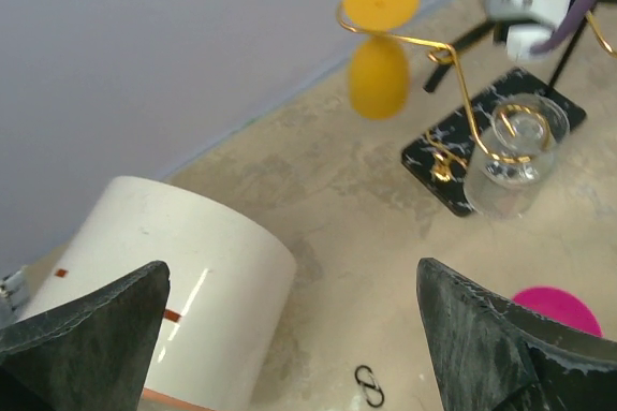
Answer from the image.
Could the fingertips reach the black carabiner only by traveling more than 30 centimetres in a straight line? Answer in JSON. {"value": true}
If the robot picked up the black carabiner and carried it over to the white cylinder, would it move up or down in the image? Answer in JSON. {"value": "up"}
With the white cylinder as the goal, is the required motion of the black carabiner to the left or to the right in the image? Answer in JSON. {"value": "left"}
